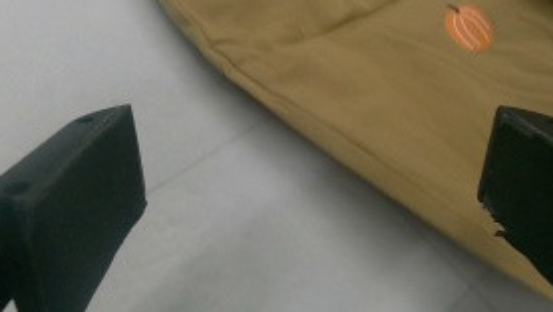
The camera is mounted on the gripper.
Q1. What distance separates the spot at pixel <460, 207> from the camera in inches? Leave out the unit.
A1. 6.0

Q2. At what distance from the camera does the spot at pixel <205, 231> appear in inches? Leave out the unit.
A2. 5.7

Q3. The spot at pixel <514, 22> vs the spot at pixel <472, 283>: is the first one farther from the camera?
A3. Yep.

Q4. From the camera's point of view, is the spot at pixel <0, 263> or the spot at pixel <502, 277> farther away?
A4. spot at pixel <502, 277>

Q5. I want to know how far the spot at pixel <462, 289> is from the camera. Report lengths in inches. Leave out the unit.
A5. 5.6

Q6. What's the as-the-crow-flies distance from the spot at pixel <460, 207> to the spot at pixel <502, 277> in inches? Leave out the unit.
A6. 1.1

